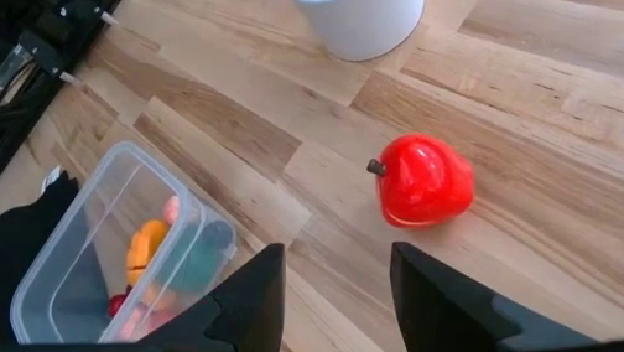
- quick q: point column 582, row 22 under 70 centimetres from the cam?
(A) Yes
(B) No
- A
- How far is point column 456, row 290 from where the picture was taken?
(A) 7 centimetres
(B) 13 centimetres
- A
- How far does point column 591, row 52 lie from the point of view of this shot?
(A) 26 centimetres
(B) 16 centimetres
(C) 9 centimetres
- A
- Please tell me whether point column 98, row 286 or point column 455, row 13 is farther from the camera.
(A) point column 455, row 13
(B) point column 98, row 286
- B
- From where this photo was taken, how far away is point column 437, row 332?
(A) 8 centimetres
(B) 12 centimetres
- A
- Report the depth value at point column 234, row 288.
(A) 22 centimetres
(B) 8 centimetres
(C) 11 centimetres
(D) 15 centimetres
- B
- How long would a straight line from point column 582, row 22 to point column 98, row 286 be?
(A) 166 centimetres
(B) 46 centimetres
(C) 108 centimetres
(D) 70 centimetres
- B
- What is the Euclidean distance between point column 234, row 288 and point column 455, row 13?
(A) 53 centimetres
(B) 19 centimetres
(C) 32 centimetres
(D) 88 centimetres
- C
